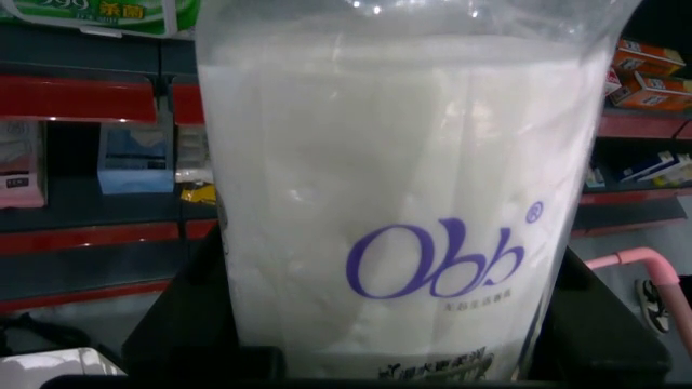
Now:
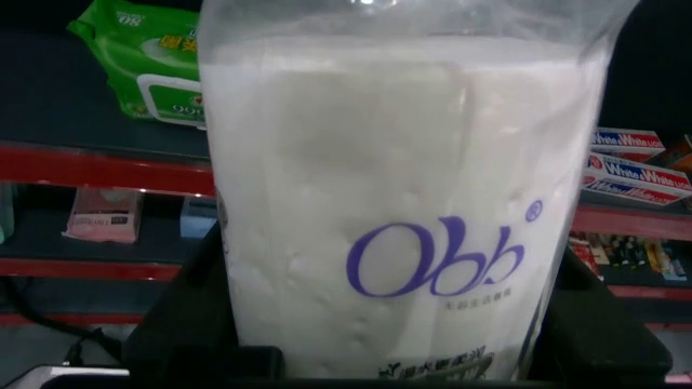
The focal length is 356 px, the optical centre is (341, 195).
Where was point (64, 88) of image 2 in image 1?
out of view
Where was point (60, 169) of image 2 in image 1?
out of view
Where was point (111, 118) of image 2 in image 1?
out of view
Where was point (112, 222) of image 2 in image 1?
[9, 185]
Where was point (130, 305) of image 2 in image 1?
[59, 283]
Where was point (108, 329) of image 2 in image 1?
[38, 313]
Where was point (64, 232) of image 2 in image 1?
out of view
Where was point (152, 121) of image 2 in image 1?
[13, 22]
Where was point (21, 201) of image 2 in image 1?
out of view
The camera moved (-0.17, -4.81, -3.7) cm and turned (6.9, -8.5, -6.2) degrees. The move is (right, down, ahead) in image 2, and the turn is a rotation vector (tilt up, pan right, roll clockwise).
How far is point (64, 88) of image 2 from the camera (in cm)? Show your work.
Match in image 1: out of view, so can't triangulate
Estimated depth ≈ 36.9 cm
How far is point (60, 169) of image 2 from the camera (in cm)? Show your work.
Match in image 1: out of view, so can't triangulate
Estimated depth ≈ 34.9 cm
